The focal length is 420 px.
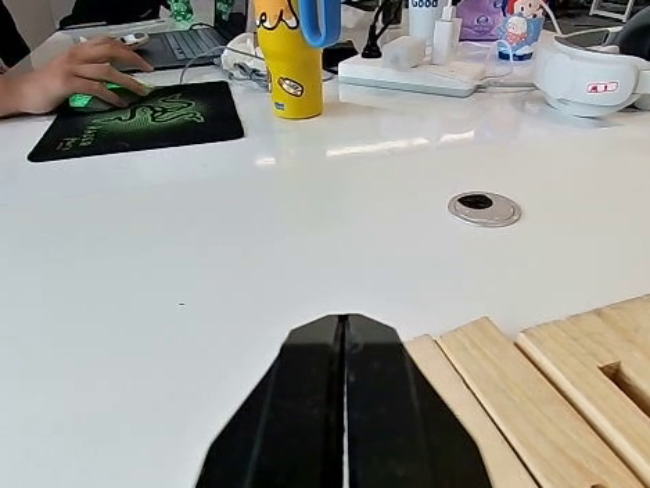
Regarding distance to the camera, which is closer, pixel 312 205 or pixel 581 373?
pixel 581 373

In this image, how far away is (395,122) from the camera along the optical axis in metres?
0.563

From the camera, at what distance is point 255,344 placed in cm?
24.0

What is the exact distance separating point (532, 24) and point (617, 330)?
73.6 cm

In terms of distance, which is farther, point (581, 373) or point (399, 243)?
point (399, 243)

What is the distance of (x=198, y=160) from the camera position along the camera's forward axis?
1.587 ft

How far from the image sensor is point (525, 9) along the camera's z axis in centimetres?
76.1

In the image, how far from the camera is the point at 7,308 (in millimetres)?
279

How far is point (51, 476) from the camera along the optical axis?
0.586 ft

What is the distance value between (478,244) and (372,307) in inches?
4.31

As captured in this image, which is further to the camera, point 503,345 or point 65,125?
point 65,125

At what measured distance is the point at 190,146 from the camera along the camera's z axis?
519 mm

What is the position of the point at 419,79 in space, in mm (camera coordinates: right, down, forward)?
(141, -240, 657)

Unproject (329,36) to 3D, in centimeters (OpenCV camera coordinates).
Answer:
(0.6, -23.2, 51.3)

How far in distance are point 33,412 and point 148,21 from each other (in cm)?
138.0

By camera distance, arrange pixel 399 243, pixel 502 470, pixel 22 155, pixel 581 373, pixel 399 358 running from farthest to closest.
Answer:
pixel 22 155 > pixel 399 243 > pixel 581 373 > pixel 502 470 > pixel 399 358

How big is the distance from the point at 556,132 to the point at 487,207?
0.738 feet

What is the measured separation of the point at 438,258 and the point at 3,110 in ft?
2.144

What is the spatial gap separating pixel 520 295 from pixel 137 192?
0.352 m

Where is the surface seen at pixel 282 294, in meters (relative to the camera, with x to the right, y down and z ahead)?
(-0.029, 0.034, 0.277)

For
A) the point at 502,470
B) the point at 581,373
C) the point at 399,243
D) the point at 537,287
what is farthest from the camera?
the point at 399,243

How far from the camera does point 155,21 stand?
1.315 m

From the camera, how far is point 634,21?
62.9cm
